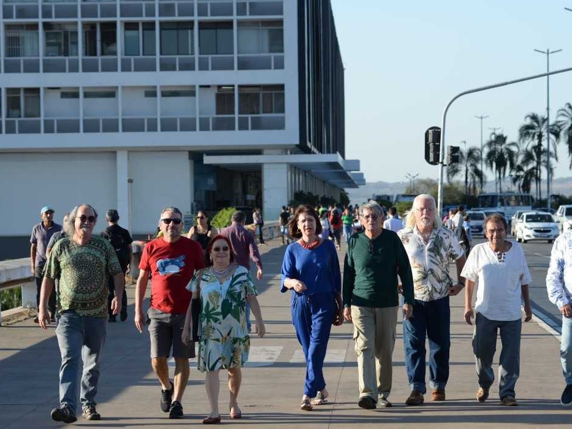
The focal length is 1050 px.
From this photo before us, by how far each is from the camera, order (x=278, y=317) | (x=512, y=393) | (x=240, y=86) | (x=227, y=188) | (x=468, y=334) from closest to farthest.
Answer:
(x=512, y=393), (x=468, y=334), (x=278, y=317), (x=240, y=86), (x=227, y=188)

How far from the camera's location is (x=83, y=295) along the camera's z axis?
857 cm

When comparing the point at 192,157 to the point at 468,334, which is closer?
the point at 468,334

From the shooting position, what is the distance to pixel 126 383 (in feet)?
34.6

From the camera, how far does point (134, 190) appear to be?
61.3 meters

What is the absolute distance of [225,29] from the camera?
59128 mm

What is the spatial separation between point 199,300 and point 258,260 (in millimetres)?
7461

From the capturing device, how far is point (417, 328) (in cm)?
917

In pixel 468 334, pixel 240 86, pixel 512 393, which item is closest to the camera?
pixel 512 393

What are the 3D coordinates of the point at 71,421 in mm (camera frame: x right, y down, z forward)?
(-1707, 1647, 8431)

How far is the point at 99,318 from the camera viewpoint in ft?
28.5

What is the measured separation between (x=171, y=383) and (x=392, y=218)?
58.0 feet

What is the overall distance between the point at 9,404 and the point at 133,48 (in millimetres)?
51739

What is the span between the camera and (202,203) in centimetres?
6424

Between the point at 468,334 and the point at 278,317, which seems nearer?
the point at 468,334

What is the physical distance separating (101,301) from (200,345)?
0.94m

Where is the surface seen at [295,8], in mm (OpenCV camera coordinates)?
(547, -11467, 58537)

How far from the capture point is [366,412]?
346 inches

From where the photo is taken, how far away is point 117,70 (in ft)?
195

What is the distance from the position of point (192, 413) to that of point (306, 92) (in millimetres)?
55956

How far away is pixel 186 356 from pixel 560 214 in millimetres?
49850

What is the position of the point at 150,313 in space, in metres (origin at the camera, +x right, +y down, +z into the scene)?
(-1.14, 0.84, 8.92)

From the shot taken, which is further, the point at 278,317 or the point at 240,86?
the point at 240,86
